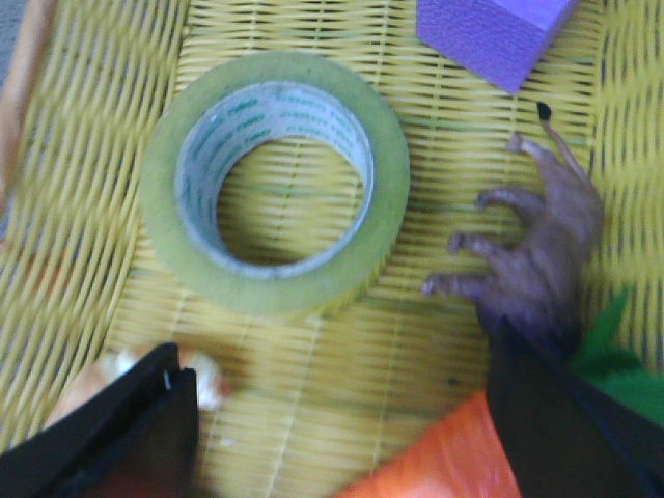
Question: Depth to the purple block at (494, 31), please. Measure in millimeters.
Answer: approx. 223 millimeters

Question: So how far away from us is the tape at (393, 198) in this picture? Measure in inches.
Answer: approx. 8.0 inches

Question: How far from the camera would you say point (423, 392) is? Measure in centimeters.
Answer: approx. 23.1 centimeters

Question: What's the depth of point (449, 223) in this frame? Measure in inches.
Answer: approx. 9.9 inches

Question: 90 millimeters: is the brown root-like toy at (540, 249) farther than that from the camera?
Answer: yes

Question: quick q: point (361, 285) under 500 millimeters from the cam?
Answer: yes

